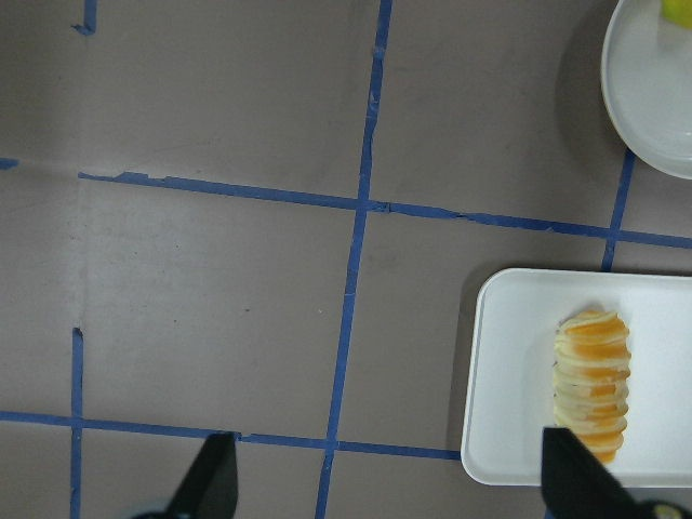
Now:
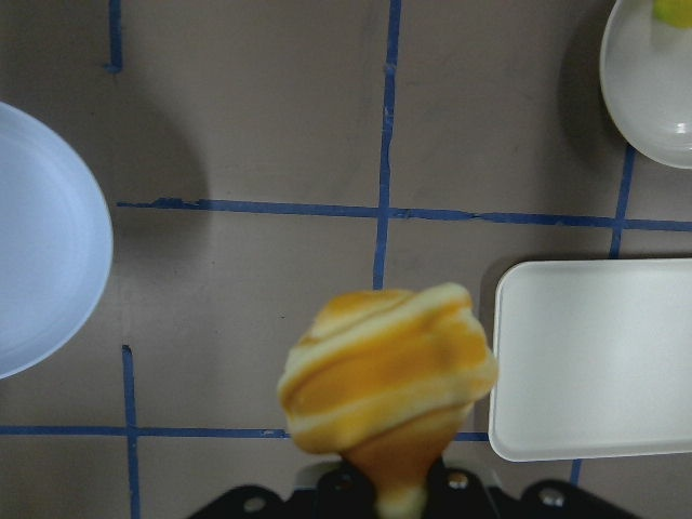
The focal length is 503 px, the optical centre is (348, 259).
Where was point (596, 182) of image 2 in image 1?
[591, 188]
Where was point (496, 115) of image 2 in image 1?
[489, 109]
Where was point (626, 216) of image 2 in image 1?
[621, 227]
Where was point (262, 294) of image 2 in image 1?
[227, 283]
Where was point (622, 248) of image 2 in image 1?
[615, 261]
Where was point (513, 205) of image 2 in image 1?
[501, 207]
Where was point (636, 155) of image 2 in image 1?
[635, 161]
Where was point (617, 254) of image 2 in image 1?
[610, 267]
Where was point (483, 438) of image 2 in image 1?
[455, 456]
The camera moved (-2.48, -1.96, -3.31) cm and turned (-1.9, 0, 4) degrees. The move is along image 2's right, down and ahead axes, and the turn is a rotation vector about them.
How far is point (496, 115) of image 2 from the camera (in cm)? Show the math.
In image 1: (489, 109)
Lens distortion: small
Corrected for the turn = (489, 109) rotated by (1.9, 0, -4) degrees = (479, 81)
Shift in y = 81 - 115 = -34 px
Pixels from centre = 81 - 259 = -178 px
Depth = (focal length · move down - pixels from centre · move ahead) / shift = (503 · (-1.96) - (-178) · (-3.31)) / (-34) = (-985.88 - 589.18) / (-34) = -1575.06 / (-34) = 46.3 cm
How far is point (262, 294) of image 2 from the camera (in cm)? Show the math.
In image 1: (227, 283)
Lens distortion: small
Corrected for the turn = (227, 283) rotated by (1.9, 0, -4) degrees = (229, 275)
Shift in x = 229 - 262 = -33 px
Pixels from centre = 229 - 348 = -119 px
Depth = (focal length · move right - pixels from centre · move ahead) / shift = (503 · (-2.48) - (-119) · (-3.31)) / (-33) = (-1247.44 - 393.89) / (-33) = -1641.33 / (-33) = 49.7 cm
